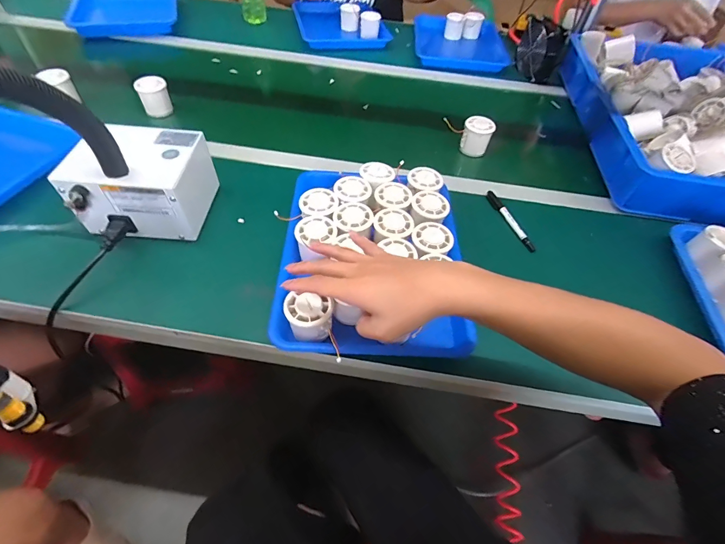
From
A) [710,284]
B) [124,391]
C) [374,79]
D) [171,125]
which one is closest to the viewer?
[710,284]

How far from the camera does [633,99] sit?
0.69 m

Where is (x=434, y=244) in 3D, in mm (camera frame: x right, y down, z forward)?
(98, -38, 496)

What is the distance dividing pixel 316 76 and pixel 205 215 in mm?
892

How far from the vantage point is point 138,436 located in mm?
1080

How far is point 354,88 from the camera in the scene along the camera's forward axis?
128.5 cm

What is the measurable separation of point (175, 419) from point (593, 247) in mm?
1151

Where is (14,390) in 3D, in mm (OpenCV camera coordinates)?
(-330, 112, 344)

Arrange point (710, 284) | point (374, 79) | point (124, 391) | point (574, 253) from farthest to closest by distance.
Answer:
point (374, 79) → point (124, 391) → point (574, 253) → point (710, 284)

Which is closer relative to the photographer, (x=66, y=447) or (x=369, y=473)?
(x=369, y=473)

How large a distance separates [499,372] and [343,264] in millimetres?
241

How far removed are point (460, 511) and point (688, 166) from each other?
24.53 inches

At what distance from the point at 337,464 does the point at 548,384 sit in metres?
0.32

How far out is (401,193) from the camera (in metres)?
0.56

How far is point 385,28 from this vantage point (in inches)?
41.84

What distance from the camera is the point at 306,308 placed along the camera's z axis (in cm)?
41.9

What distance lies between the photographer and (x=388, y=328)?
1.138ft

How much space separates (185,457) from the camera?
1.09 m

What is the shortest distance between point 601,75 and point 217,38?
1.07 metres

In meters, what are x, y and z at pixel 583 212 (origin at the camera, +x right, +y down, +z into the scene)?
(0.368, -0.099, 0.604)

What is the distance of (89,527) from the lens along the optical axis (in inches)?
33.87

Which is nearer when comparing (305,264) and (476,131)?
(305,264)

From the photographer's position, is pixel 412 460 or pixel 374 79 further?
pixel 374 79
